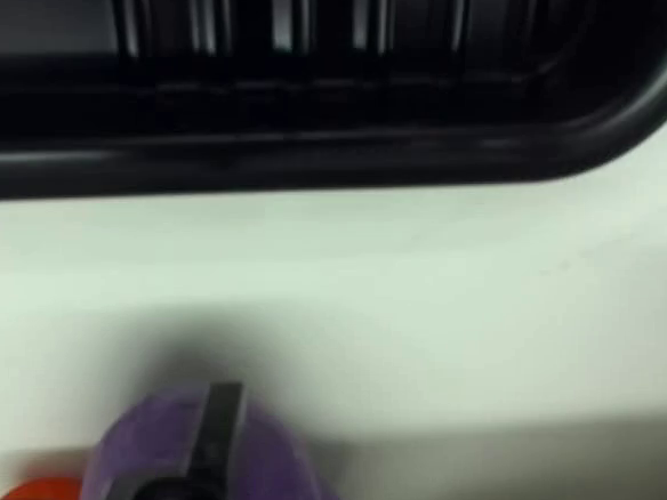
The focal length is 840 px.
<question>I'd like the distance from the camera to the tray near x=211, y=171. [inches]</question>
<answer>7.0 inches.</answer>
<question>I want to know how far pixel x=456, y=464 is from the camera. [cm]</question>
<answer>25.7 centimetres.</answer>
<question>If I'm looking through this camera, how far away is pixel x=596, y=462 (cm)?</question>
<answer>26.3 centimetres.</answer>
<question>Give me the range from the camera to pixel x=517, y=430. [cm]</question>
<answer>25.4 centimetres.</answer>
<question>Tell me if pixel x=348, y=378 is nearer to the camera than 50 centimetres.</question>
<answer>Yes.</answer>
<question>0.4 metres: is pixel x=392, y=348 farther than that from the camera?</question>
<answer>No.</answer>
